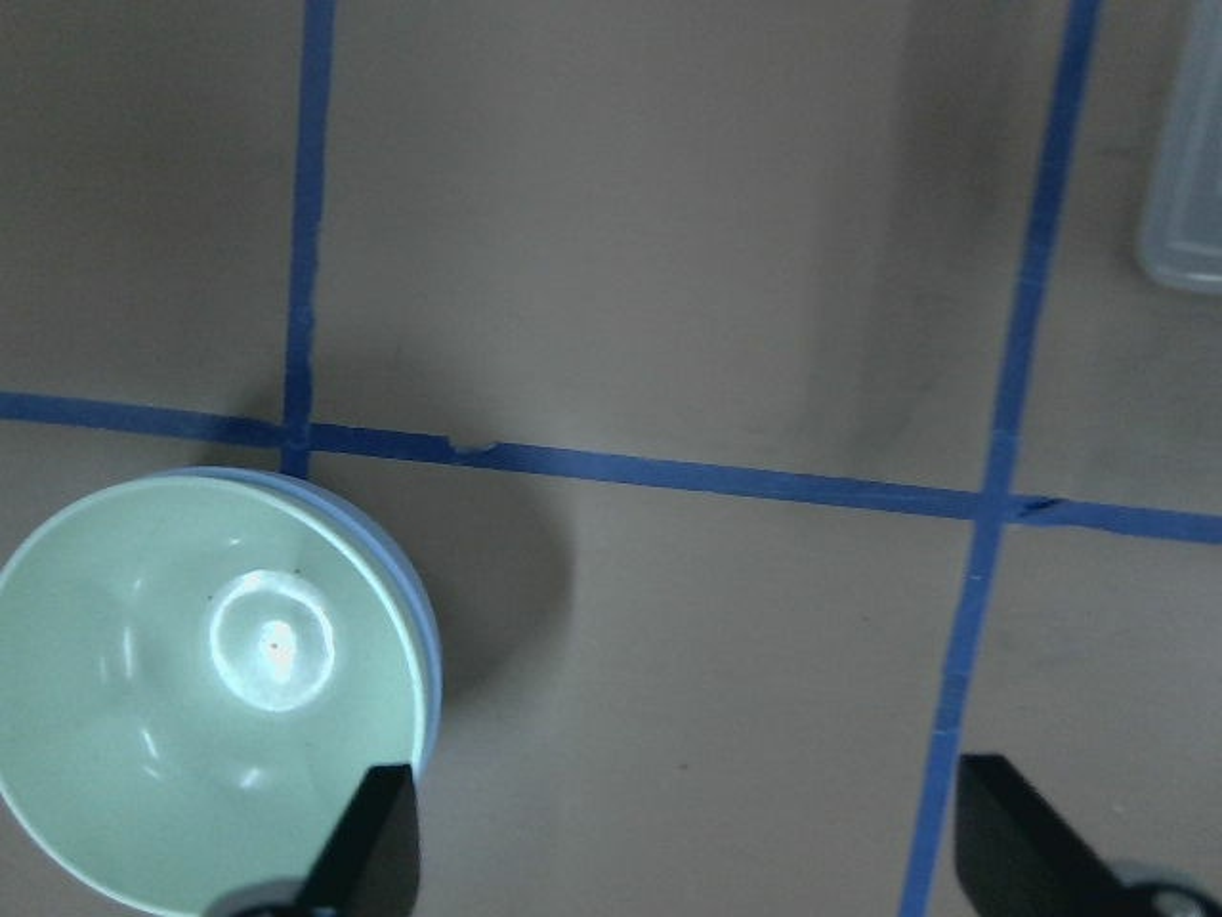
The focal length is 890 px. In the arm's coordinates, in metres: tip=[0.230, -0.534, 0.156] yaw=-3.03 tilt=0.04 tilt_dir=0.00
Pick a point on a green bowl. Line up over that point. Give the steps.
Green bowl: pixel (218, 644)
Where the gripper would land: (668, 573)
Gap right in the image: about -0.160 m
Gap up in the image: about -0.022 m
Image right, in the arm's axes = (cos(yaw), sin(yaw)) = (cos(-3.03), sin(-3.03)) = (-0.994, -0.111)
Image up, in the arm's axes = (-sin(yaw), cos(yaw)) = (0.111, -0.994)
Move = gap right * image right + gap up * image up = -0.160 * (-0.994, -0.111) + (-0.022) * (0.111, -0.994) = (0.157, 0.040) m
Goal = tip + move = (0.230, -0.534) + (0.157, 0.040) = (0.387, -0.494) m
Length of the move = sqrt(0.157^2 + 0.040^2) = 0.162 m
Lined up before moving (within 0.02 m)? 0.162 >= 0.02, so no
